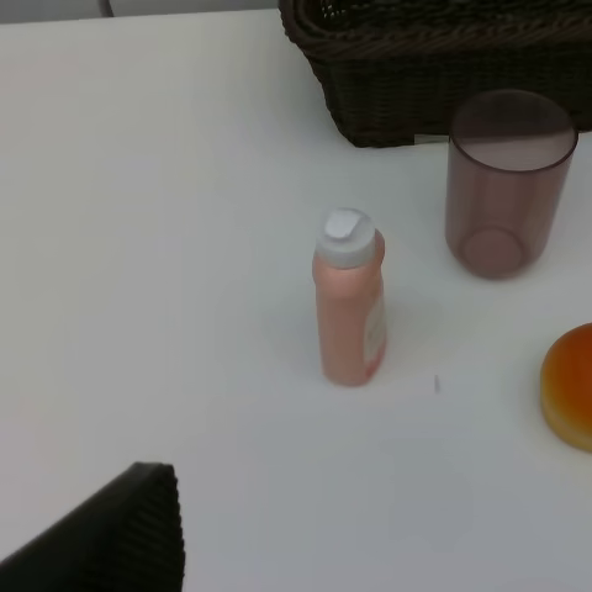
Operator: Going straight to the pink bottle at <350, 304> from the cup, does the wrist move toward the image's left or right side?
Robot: Left.
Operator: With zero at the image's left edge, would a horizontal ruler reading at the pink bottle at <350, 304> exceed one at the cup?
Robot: No.
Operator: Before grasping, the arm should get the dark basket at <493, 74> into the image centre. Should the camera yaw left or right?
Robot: Right.
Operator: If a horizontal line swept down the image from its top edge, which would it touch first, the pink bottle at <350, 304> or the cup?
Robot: The cup.
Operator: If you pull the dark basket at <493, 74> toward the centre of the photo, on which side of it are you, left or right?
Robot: Left.
